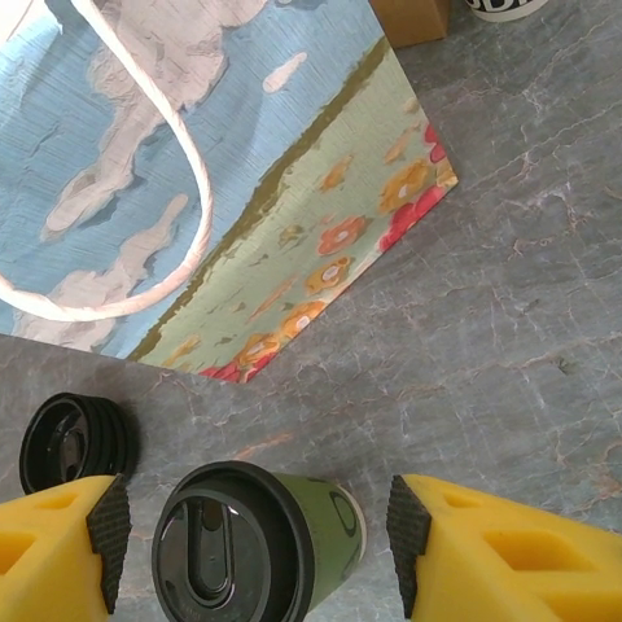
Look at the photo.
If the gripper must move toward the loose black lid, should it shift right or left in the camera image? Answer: left
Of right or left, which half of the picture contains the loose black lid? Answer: left
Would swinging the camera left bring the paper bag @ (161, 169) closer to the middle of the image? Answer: yes
